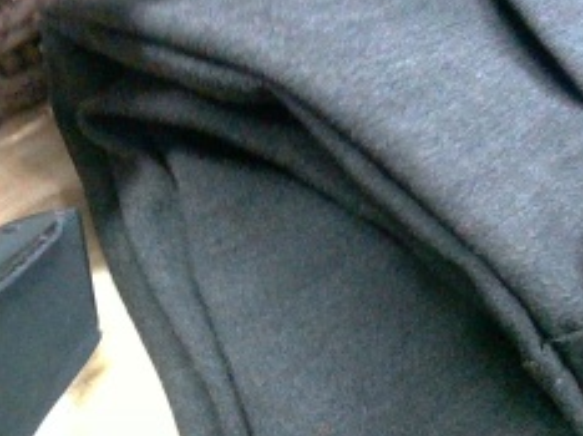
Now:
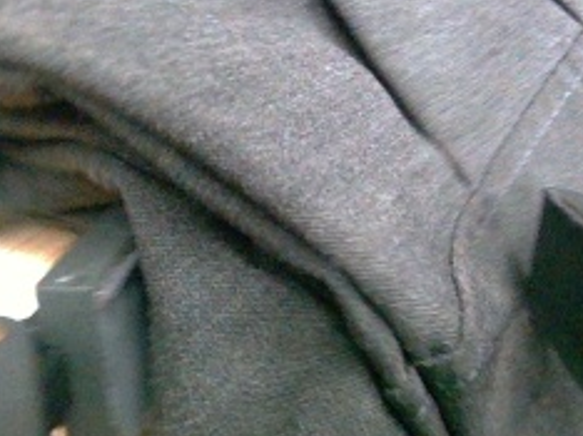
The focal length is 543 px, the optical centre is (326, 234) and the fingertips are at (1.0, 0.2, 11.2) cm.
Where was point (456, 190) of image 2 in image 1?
out of view
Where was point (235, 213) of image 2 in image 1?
[399, 206]
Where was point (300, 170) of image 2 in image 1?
[456, 172]
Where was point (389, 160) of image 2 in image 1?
[533, 158]
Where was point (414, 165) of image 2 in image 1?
[562, 157]
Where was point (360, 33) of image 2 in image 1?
[527, 15]
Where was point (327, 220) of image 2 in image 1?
[476, 216]
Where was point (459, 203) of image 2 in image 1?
out of view
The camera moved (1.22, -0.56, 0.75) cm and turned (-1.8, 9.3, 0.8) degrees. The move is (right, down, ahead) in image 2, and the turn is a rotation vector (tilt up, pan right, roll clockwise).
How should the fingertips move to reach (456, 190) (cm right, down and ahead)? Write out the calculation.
Same point in image 1: out of view, so can't triangulate
Depth ≈ 9.4 cm
Right of the camera = (x - centre x) × depth / focal length = (456 - 326) × 9.4 / 543 = 2.3 cm
Down from the camera = (y - centre y) × depth / focal length = (190 - 234) × 9.4 / 543 = -0.8 cm
Offset = (right, down, depth) - fingertips = (2.3, -0.8, 9.4) - (1.0, 0.2, 11.2) = (1.3, -1.0, -1.8) cm
If I closed now, would that point be between the fingertips? maybe
